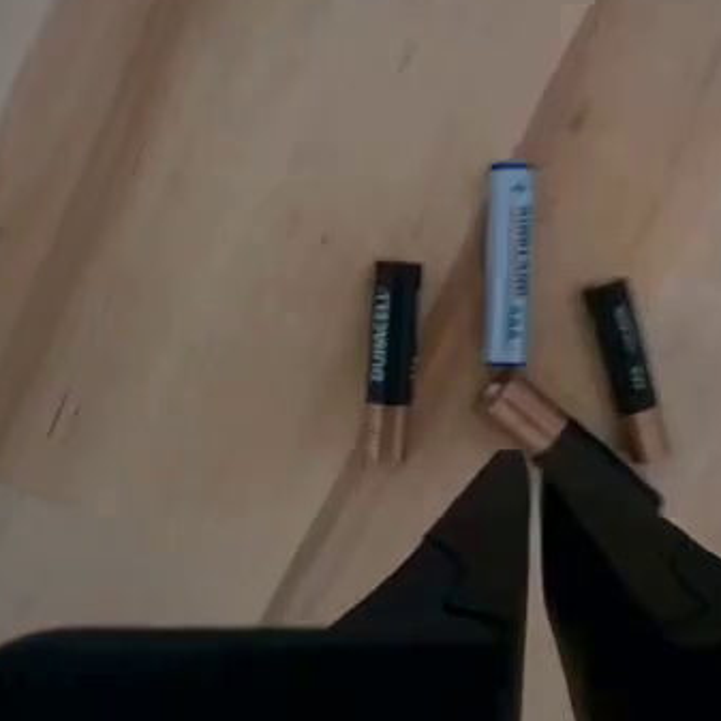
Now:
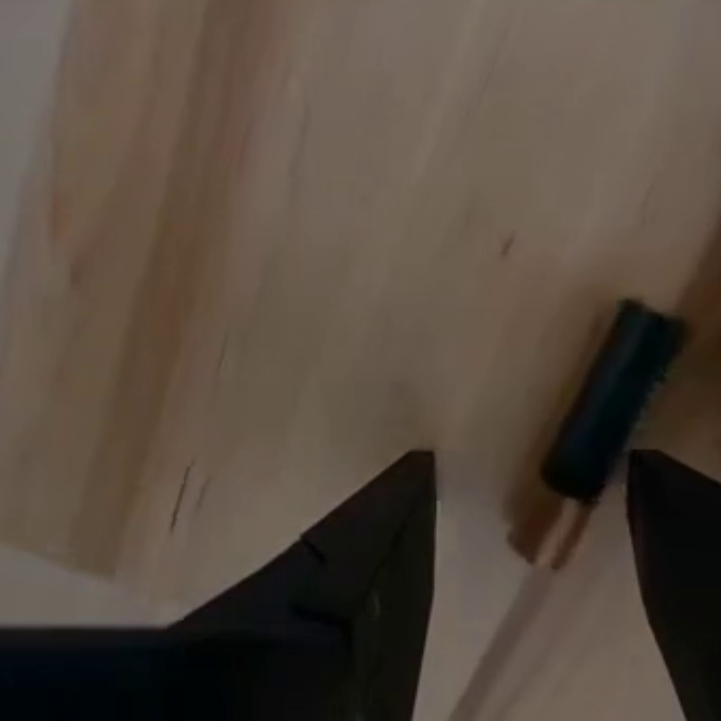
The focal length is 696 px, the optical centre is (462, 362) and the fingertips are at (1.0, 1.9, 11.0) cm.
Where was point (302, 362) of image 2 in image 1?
[169, 311]
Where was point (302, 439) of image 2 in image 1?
[163, 370]
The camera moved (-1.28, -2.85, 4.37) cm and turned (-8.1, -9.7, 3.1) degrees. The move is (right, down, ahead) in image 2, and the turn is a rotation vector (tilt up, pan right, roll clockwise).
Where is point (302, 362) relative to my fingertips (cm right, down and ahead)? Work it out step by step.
Match in image 1: (169, 311)
Lens distortion: small
Without the rotation = (169, 311) rotated by (8.1, 9.7, -3.1) degrees = (291, 228)
Disparity in y = 228 − 362 = -134 px
Pixels from centre = 228 − 362 = -134 px
Depth = (focal length × move down − pixels from centre × move ahead) ÷ disparity = (696 × (-2.85) − (-134) × 4.37) ÷ (-134) = (-1983.6 − (-585.58)) ÷ (-134) = -1398.02 ÷ (-134) = 10.4 cm
Right of the camera = (x − centre x) × depth ÷ focal length = (302 − 462) × 10.4 ÷ 696 = -2.4 cm
Down from the camera = (y − centre y) × depth ÷ focal length = (362 − 362) × 10.4 ÷ 696 = 0.0 cm
Offset = (right, down, depth) − fingertips = (-2.4, 0.0, 10.4) − (1.0, 1.9, 11.0) = (-3.4, -1.9, -0.6) cm
Between the fingers? no
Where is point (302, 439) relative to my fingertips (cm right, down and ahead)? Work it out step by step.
Match in image 1: (163, 370)
Lens distortion: small
Without the rotation = (163, 370) rotated by (8.1, 9.7, -3.1) degrees = (291, 286)
Disparity in y = 286 − 439 = -153 px
Pixels from centre = 286 − 362 = -76 px
Depth = (focal length × move down − pixels from centre × move ahead) ÷ disparity = (696 × (-2.85) − (-76) × 4.37) ÷ (-153) = (-1983.6 − (-332.12)) ÷ (-153) = -1651.48 ÷ (-153) = 10.8 cm
Right of the camera = (x − centre x) × depth ÷ focal length = (302 − 462) × 10.8 ÷ 696 = -2.5 cm
Down from the camera = (y − centre y) × depth ÷ focal length = (439 − 362) × 10.8 ÷ 696 = 1.2 cm
Offset = (right, down, depth) − fingertips = (-2.5, 1.2, 10.8) − (1.0, 1.9, 11.0) = (-3.5, -0.7, -0.2) cm
Between the fingers? maybe
